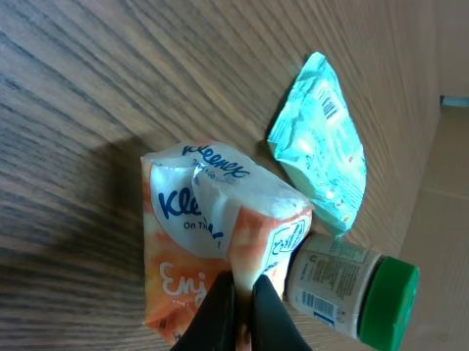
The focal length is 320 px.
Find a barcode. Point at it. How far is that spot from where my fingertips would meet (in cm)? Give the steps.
Where the fingertips would meet: pixel (246, 290), depth ≈ 9.5 cm
Barcode: pixel (323, 306), depth ≈ 23.2 cm
Forward = object depth - fingertip depth = 23.2 - 9.5 = 13.7 cm
Right of the fingertips ≈ 5.6 cm
Down from the fingertips ≈ 6.3 cm
Straight-line distance = √(forward² + right² + down²) = √(13.7² + 5.6² + 6.3²) = 16.1 cm
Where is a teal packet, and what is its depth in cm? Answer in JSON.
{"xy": [314, 143], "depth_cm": 19.9}
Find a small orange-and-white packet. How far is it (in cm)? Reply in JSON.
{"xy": [227, 217], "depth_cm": 8.7}
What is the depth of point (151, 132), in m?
0.129
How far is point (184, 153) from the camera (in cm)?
10.4
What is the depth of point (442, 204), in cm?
67.2
